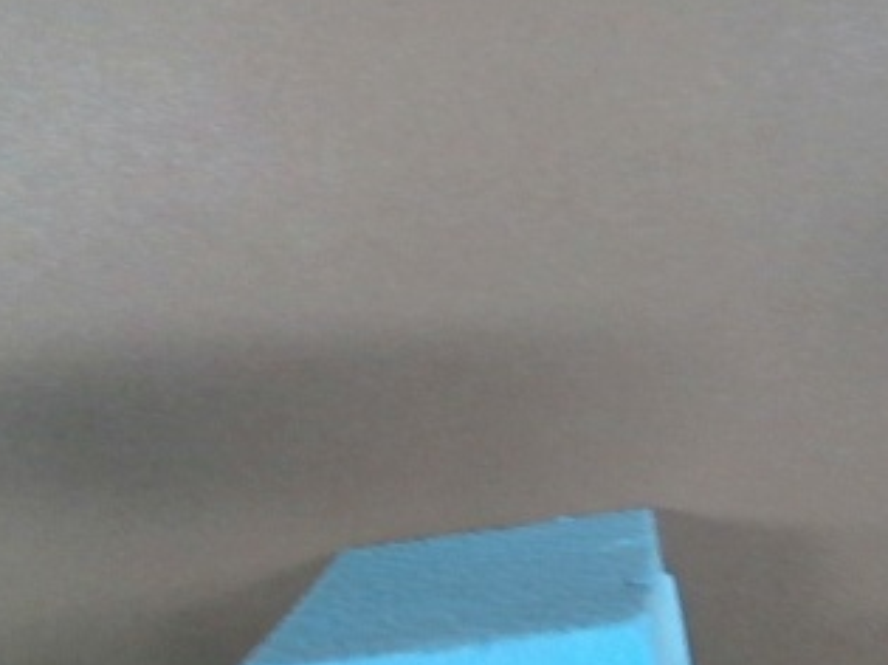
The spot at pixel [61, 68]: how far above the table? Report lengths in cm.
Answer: Around 0.0 cm.
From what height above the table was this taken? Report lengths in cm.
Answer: Around 19.1 cm.
